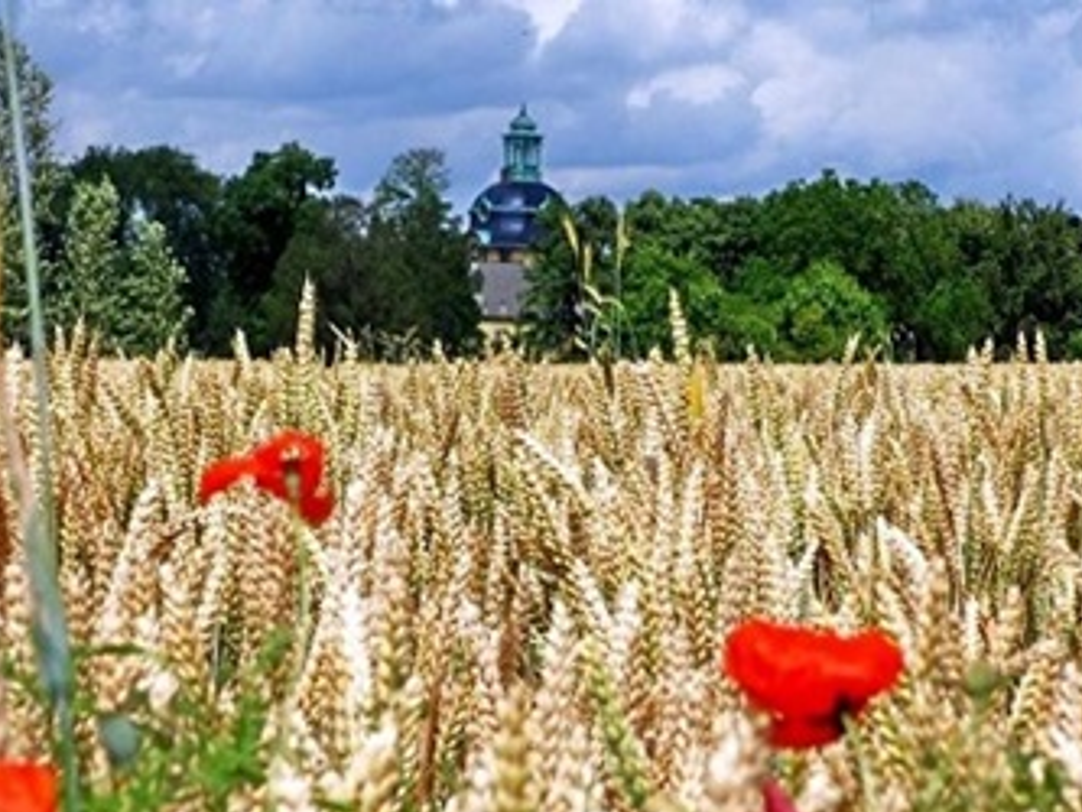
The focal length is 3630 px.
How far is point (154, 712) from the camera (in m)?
1.47
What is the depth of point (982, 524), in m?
1.76
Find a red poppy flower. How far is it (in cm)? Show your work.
Pixel: (810, 677)
Opposite edges: (722, 667), (898, 680)
Size in pixels = √((898 - 722)² + (680 - 667)²) = 176 px
Physical size ≈ 7.1 cm
Distance from the camera = focal length · physical size / size in pixels = 3630 · 7.1 / 176 = 146.4 cm
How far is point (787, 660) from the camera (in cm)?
146.2
